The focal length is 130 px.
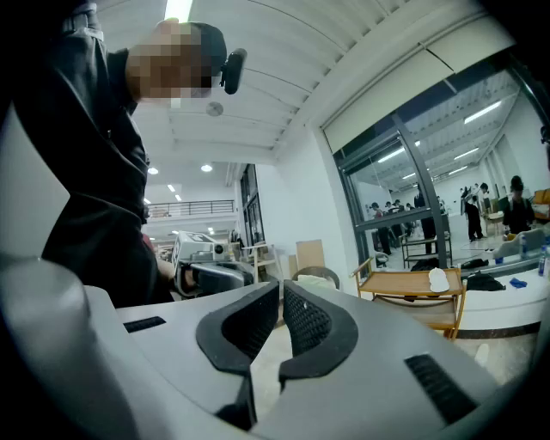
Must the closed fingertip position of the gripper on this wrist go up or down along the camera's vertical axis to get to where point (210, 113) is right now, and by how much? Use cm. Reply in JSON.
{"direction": "up", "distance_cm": 126.1}

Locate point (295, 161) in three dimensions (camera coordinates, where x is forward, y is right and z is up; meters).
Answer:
(2.003, 0.268, 0.985)

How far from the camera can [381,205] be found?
124.7 cm

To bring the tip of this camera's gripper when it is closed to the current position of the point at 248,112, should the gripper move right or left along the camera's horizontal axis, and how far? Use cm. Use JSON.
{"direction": "left", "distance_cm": 42.4}

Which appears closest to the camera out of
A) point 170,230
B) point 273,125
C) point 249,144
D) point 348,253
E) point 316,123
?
point 348,253

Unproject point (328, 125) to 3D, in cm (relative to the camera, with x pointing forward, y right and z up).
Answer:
(156.4, 71.6, 137.4)

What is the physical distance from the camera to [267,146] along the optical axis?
7.853 feet

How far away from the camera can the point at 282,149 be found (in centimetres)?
227.5

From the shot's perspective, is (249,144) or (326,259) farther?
(249,144)

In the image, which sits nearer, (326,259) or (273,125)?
(326,259)

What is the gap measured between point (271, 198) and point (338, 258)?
6.440 feet

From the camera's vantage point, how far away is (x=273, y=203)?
9.231 ft

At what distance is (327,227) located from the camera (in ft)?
5.101

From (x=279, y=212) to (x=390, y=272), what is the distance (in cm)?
208.1

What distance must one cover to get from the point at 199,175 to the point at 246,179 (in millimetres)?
1736

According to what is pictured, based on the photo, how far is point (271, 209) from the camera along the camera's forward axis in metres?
2.912

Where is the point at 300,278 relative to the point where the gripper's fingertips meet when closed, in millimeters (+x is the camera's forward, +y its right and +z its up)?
(1369, 265, -625)

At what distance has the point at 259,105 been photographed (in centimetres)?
146.2

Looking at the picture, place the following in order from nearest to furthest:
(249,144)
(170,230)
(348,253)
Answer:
(348,253) → (249,144) → (170,230)

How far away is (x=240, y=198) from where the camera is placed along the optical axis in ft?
15.430

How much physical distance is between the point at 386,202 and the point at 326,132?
1.247 metres

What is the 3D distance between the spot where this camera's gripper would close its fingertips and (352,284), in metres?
1.558

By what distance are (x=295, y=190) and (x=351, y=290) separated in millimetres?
1620

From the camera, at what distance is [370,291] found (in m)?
0.717

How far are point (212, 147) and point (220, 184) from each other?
2894 mm

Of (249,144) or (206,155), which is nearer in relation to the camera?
(206,155)

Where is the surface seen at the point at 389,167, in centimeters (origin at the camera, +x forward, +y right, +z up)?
(109.1, 118.5, 58.5)
